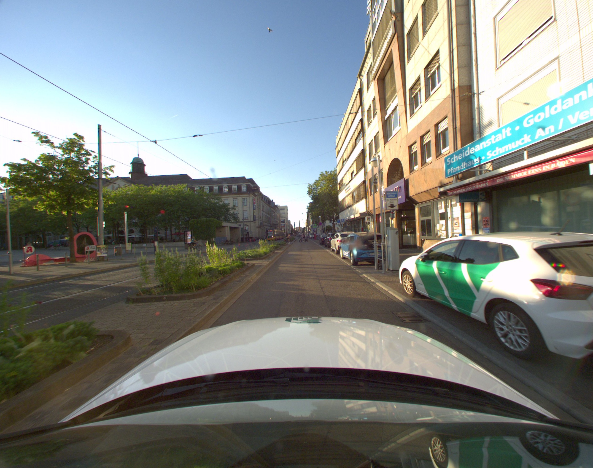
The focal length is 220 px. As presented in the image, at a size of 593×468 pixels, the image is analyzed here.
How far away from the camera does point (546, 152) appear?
522cm

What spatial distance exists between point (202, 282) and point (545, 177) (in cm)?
1041

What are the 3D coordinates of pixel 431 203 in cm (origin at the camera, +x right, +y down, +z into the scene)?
(736, -165, 1247)

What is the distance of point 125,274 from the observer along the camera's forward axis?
10.3 m

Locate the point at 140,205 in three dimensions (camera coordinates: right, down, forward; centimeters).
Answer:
(-2983, -494, 4138)

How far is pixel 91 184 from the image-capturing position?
1765 centimetres

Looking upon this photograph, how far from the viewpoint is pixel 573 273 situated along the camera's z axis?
91.5 inches

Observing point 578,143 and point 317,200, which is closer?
point 578,143

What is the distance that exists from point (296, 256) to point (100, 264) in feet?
45.0

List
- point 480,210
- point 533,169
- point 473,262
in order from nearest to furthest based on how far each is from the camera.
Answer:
point 473,262 < point 533,169 < point 480,210

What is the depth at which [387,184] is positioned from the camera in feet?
56.5

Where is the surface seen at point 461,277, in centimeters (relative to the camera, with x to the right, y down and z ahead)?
(252, 70, 348)

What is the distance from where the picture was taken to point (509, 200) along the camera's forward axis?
8144mm

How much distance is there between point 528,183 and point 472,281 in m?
7.02

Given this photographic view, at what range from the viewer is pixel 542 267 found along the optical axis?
250cm

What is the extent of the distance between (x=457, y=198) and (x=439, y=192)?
2.60 ft

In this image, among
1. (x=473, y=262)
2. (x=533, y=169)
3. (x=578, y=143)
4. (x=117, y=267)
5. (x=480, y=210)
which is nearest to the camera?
(x=473, y=262)

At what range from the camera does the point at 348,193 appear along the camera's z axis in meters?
31.6

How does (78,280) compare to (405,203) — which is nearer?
(78,280)

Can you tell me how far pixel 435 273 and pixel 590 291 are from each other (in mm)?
1960

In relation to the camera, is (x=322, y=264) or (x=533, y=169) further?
(x=322, y=264)

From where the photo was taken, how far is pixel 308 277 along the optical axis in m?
7.88

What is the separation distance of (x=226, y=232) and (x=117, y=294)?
145ft
